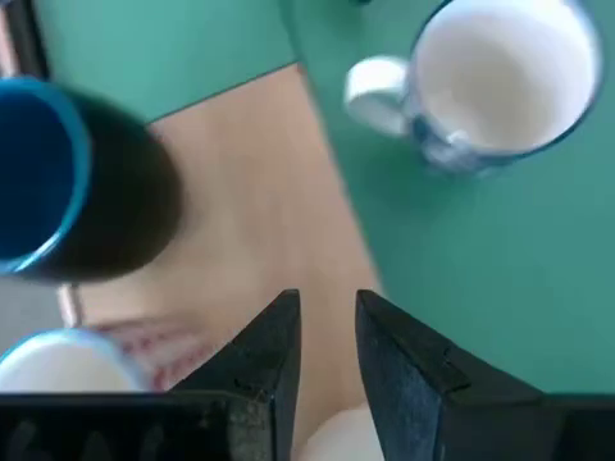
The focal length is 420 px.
(1) Tell me the distance from the camera to pixel (300, 149).
(a) 5 inches
(b) 7 inches
(c) 16 inches
(d) 11 inches
Solution: d
(2) For pixel (329, 178) and pixel (9, 137), how much farther from the camera is the first?
(a) 3 inches
(b) 6 inches
Solution: a
(3) Can you see whether pixel (496, 145) or pixel (57, 429) is farther from the camera?
(a) pixel (57, 429)
(b) pixel (496, 145)
Solution: b
(4) Is it the case that pixel (536, 345) lies farther from the camera than pixel (94, 183)?
(a) No
(b) Yes
Solution: b
(5) Tell me how far it is between pixel (94, 183) and pixel (329, 178).
(a) 15 inches
(b) 9 inches
(c) 6 inches
Solution: c
